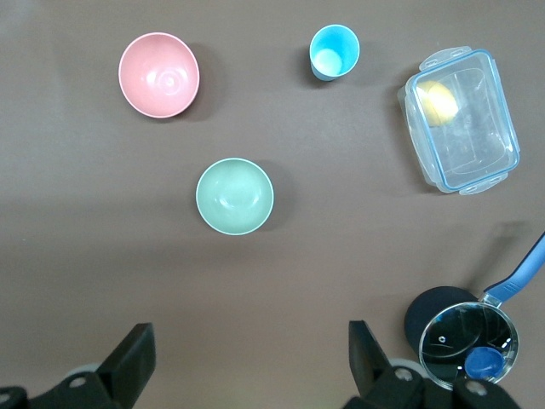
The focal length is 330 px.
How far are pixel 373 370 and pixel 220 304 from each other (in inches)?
22.58

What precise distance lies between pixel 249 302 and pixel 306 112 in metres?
0.38

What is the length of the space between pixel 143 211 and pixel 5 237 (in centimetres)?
28.2

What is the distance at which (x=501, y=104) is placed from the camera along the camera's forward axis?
52.4 cm

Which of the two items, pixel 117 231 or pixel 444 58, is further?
pixel 117 231

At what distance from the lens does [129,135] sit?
60.5 centimetres

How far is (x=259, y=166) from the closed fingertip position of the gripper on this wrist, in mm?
465

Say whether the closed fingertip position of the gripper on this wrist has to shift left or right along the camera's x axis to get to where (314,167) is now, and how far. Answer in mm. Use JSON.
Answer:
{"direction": "right", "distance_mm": 84}

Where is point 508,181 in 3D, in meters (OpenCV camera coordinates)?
(0.430, -0.045, 0.599)

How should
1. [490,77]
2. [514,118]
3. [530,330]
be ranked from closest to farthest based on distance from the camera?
[490,77] < [514,118] < [530,330]

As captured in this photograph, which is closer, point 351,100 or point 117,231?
point 351,100

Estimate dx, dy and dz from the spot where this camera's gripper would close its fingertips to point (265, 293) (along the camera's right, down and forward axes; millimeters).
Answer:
(-8, 112, 482)

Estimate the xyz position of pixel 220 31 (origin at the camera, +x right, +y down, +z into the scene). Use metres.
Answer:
(-0.095, -0.303, 0.571)

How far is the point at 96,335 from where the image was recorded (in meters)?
0.67

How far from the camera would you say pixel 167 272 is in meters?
0.65

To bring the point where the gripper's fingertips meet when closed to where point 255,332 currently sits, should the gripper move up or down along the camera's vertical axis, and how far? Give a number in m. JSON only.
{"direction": "down", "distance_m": 0.195}

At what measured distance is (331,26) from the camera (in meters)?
0.51

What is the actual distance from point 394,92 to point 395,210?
0.699 feet

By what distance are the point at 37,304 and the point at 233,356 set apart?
1.353 ft

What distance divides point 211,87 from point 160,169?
0.585ft

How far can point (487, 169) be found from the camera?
1.780 ft

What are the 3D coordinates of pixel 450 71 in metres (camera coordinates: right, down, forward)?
(0.282, -0.216, 0.523)

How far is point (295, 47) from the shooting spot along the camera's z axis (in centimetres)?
57.1

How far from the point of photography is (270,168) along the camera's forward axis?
60.9cm

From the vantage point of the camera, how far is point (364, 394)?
0.344ft

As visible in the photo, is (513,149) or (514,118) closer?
(513,149)

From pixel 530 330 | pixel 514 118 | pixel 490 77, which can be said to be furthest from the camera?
pixel 530 330
